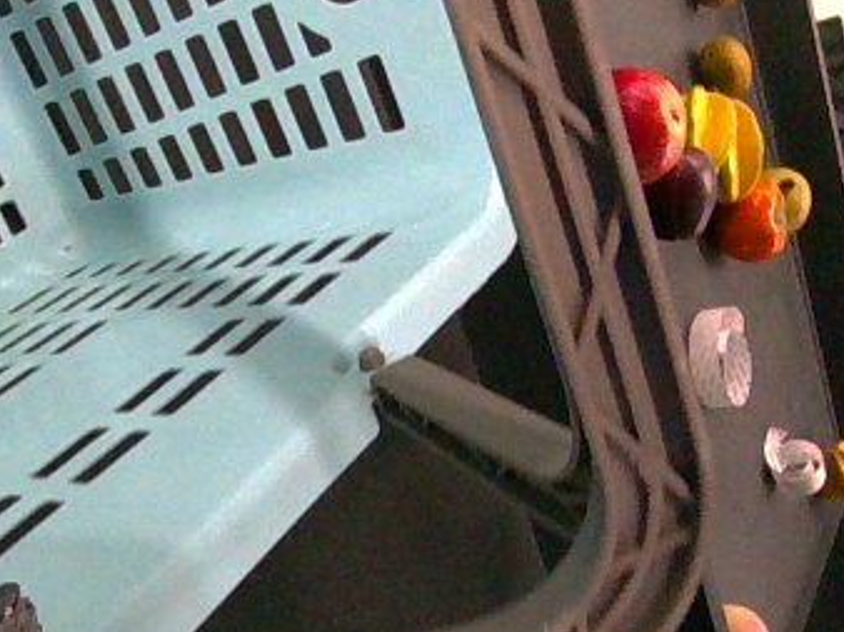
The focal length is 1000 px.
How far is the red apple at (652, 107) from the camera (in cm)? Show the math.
Physical span ≈ 8.3 cm
Edge pixels: (642, 67), (668, 169)
Span in the image = √((668 − 642)² + (169 − 67)²) = 105 px
Distance from the camera = focal length × physical span ÷ span in the image = 1000 × 8.3 ÷ 105 = 79.0 cm
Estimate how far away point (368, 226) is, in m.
0.332
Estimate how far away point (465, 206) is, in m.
0.317
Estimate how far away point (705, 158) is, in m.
0.876
